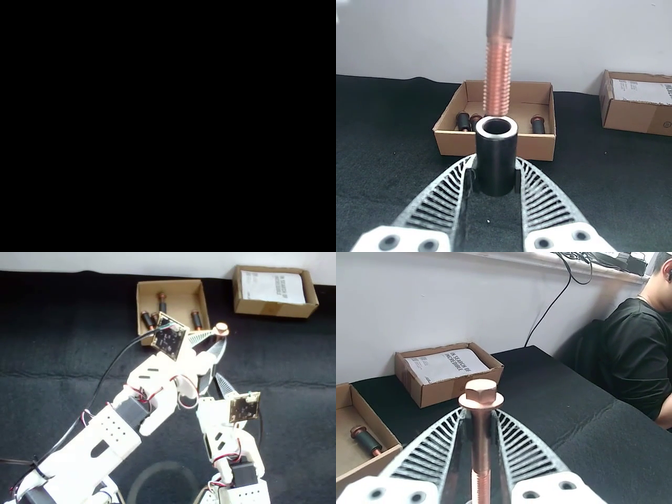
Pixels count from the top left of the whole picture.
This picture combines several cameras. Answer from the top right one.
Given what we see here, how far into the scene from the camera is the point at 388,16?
460mm

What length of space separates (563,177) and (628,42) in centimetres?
25.6

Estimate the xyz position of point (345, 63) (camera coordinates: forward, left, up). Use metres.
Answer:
(0.543, 0.354, 0.134)

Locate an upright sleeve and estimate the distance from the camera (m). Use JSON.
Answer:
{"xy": [495, 157], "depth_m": 0.103}

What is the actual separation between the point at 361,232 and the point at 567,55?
1.297 ft

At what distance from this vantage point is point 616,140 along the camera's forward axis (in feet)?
1.15

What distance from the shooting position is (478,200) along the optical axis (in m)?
0.27

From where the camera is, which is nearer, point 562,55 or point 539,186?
point 539,186

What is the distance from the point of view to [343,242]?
231mm

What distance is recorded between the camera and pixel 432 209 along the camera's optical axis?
0.09 m

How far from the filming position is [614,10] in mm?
374

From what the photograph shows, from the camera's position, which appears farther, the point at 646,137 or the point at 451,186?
the point at 646,137

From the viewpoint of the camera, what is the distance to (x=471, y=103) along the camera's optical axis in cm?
44.7

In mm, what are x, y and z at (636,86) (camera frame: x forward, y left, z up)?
(377, -213, 56)

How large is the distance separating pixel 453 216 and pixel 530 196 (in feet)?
0.10

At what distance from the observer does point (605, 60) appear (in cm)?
41.7

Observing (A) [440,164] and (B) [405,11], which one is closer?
(A) [440,164]

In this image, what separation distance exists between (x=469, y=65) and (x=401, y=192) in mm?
286
